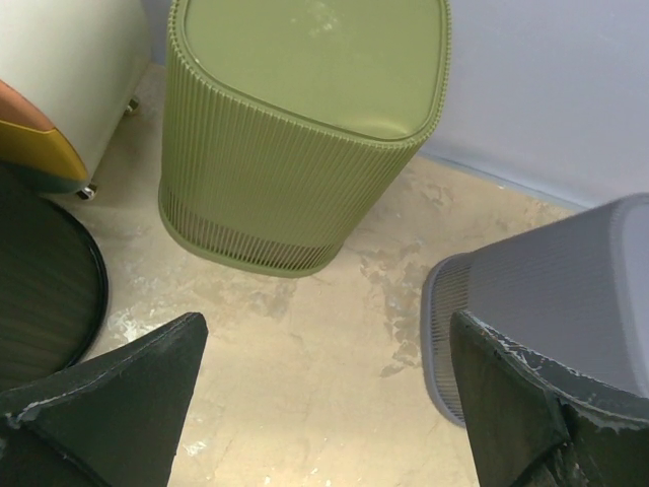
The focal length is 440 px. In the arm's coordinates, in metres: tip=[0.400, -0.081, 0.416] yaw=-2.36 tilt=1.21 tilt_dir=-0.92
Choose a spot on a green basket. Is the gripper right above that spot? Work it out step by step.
Green basket: pixel (307, 83)
Where the gripper would land: (223, 379)
Error right in the picture ≈ 0.010 m
Error up in the picture ≈ 0.176 m
Picture right, in the arm's axes = (cos(yaw), sin(yaw)) = (cos(-2.36), sin(-2.36)) = (-0.710, -0.704)
Picture up, in the arm's axes = (-sin(yaw), cos(yaw)) = (0.704, -0.710)
Move = error right × picture right + error up × picture up = 0.010 × (-0.710, -0.704) + 0.176 × (0.704, -0.710) = (0.117, -0.132) m
Target = tip + move = (0.400, -0.081) + (0.117, -0.132) = (0.517, -0.213) m
Length of the move = √(0.117² + (-0.132)²) = 0.176 m
Lined up (within 0.02 m)? 0.176 ≥ 0.02, so no
